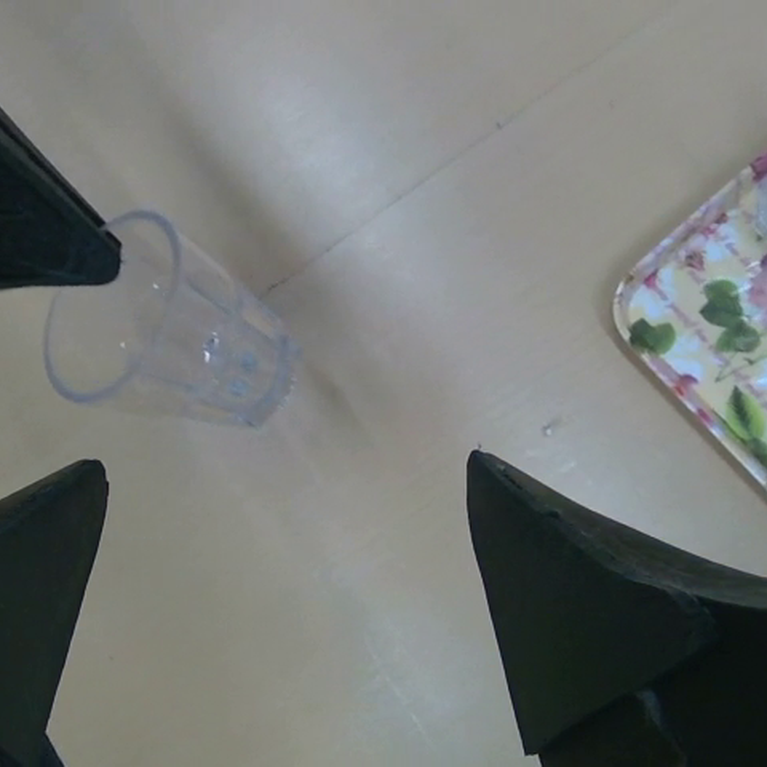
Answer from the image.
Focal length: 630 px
(1) For the next grasp on the flowered tray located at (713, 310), shift left or shift right?
Solution: right
(2) Measured only along the gripper's pointing direction, how far away from the fingertips is the flowered tray?
Solution: about 13 cm
